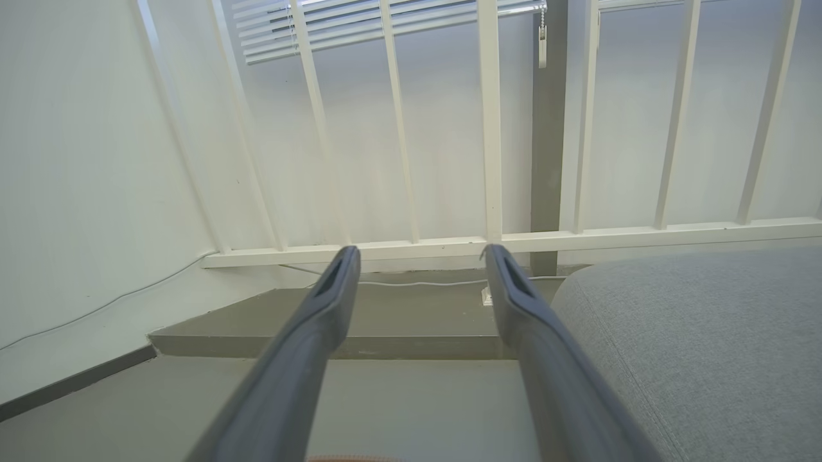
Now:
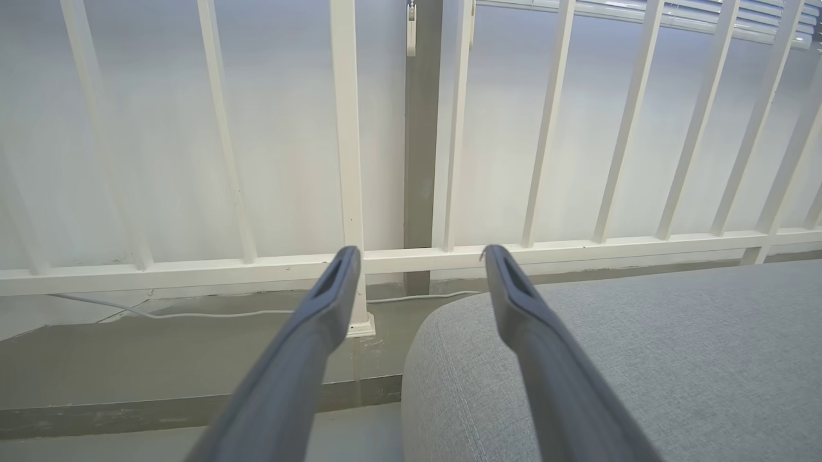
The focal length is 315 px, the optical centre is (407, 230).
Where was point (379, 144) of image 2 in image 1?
[508, 144]
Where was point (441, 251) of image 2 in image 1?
[570, 234]
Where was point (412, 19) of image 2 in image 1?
[543, 38]
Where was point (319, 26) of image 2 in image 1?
[459, 55]
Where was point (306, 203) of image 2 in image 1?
[447, 198]
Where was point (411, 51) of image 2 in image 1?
[542, 64]
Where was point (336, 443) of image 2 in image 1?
[485, 381]
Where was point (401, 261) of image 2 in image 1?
[532, 242]
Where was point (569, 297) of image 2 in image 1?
[696, 260]
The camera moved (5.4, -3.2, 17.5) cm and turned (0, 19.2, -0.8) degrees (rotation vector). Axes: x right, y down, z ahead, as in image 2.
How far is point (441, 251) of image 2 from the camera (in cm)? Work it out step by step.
Same point in image 1: (570, 234)
Lens distortion: small
Corrected for the turn = (570, 234) rotated by (0, -19.2, 0.8) degrees = (452, 235)
Disparity in y = 235 − 251 = -16 px
Pixels from centre = 235 − 230 = 5 px
Depth = (focal length × move down − pixels from centre × move ahead) ÷ disparity = (315 × (-3.2) − 5 × 17.5) ÷ (-16) = (-1008 − 87.5) ÷ (-16) = -1095.5 ÷ (-16) = 68.5 cm
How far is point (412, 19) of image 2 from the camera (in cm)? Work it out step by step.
Same point in image 1: (543, 38)
Lens distortion: small
Corrected for the turn = (543, 38) rotated by (0, -19.2, 0.8) degrees = (432, 55)
Disparity in y = 55 − 19 = 36 px
Pixels from centre = 55 − 230 = -175 px
Depth = (focal length × move down − pixels from centre × move ahead) ÷ disparity = (315 × (-3.2) − (-175) × 17.5) ÷ 36 = (-1008 − (-3062.5)) ÷ 36 = 2054.5 ÷ 36 = 57.1 cm
